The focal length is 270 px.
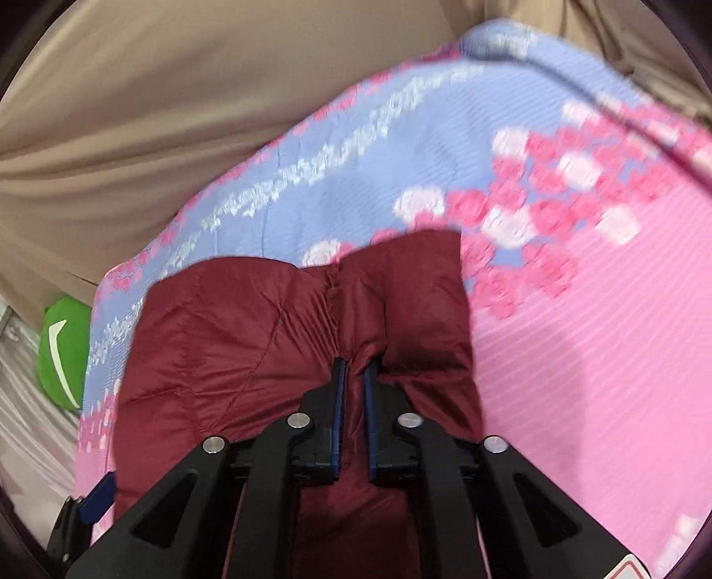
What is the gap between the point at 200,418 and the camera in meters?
0.122

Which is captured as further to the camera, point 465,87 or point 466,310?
point 465,87

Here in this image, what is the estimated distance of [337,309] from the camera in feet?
0.453

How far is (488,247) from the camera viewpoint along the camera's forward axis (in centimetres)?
15.8

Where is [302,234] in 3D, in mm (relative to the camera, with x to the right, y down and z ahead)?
(-49, -62, 246)

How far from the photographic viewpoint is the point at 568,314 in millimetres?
116

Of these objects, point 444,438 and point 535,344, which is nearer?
point 444,438

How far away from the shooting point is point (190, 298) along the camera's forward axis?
0.157m

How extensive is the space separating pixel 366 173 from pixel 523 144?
0.488 feet

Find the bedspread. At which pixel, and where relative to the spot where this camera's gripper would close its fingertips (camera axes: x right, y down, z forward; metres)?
[578,356], offset (0.113, -0.008, -0.025)

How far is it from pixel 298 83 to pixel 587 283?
0.406 m

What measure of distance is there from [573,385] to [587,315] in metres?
0.040

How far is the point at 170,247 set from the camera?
1.334 feet

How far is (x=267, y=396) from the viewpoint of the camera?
0.122 m

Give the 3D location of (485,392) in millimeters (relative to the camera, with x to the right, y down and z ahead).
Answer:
(65, 46, 122)

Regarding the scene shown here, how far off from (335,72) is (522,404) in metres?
0.431

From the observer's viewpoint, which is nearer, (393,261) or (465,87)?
(393,261)

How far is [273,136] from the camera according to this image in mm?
357

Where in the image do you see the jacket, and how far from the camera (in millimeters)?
(249, 339), 137 millimeters
